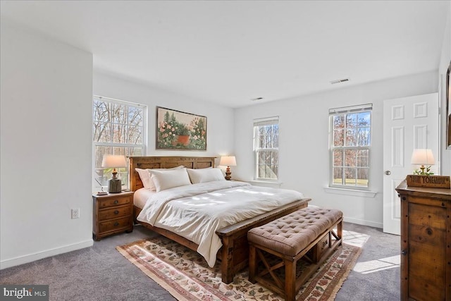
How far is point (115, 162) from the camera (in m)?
3.224
